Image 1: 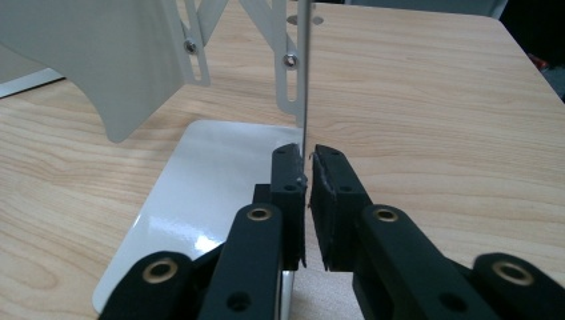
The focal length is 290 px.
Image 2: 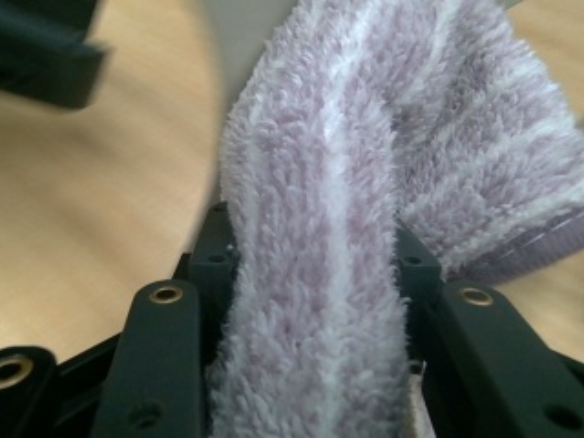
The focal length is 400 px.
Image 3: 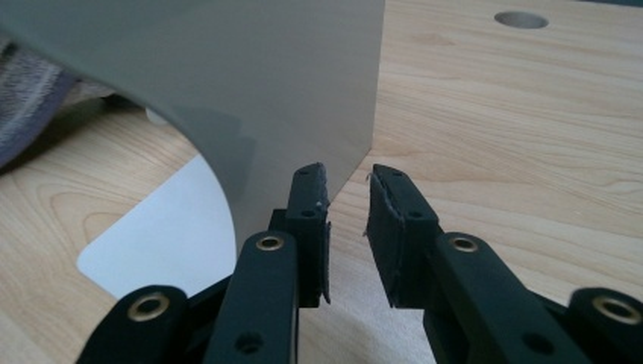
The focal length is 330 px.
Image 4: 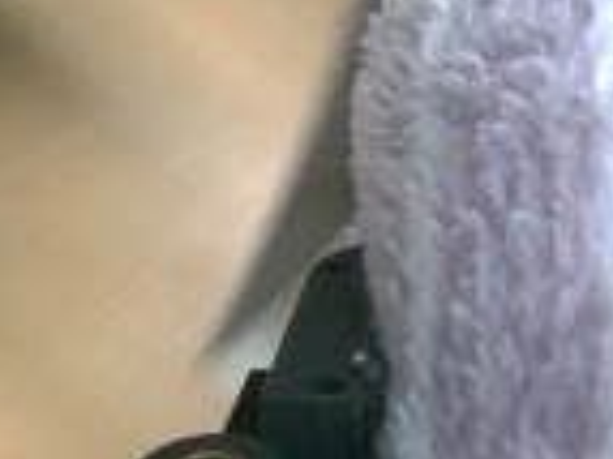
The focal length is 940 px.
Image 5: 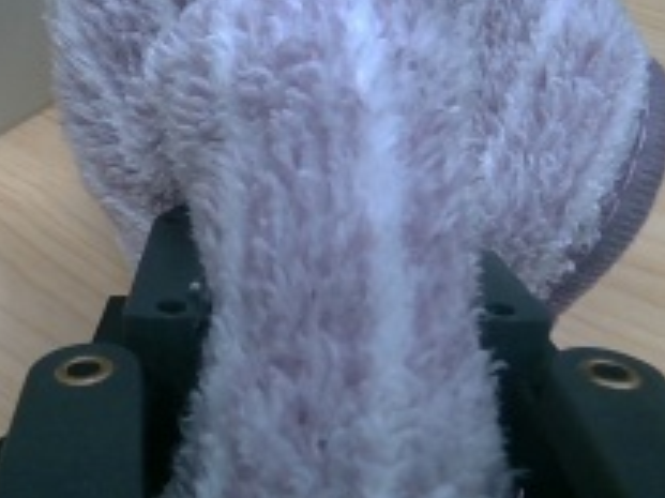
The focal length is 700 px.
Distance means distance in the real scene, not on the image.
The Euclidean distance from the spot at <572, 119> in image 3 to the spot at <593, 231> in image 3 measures ninety-five millimetres.
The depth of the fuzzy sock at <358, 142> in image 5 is seventy-seven millimetres.
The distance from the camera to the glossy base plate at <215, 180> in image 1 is one hundred seventy-five millimetres.
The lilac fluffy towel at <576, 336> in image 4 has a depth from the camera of sixty-eight millimetres.
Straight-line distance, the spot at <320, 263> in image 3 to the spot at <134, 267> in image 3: one hundred eight millimetres.
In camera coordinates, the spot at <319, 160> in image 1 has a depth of ninety-nine millimetres.
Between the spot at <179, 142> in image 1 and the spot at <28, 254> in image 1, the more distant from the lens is the spot at <179, 142> in image 1.
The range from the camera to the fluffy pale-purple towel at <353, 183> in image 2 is eighty-one millimetres.
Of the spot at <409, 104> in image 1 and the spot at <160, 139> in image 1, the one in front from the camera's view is the spot at <160, 139> in image 1.
